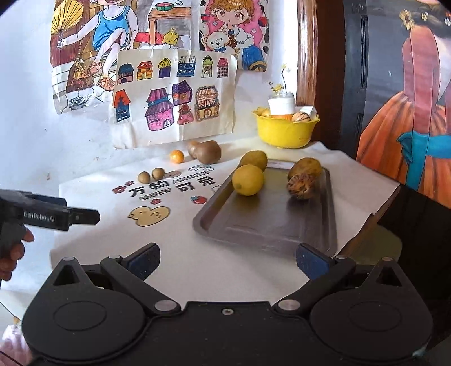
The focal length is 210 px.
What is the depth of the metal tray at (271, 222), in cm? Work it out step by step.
Physical size ~ 20.7 cm
Edge pixels: (211, 196), (335, 218)
Apparent size = sqrt((335 - 211)**2 + (218 - 196)**2) = 126 px
Depth = focal length * physical size / apparent size = 210 * 20.7 / 126 = 34.5 cm
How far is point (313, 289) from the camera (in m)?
0.065
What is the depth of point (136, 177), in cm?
45.5
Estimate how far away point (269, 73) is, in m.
0.640
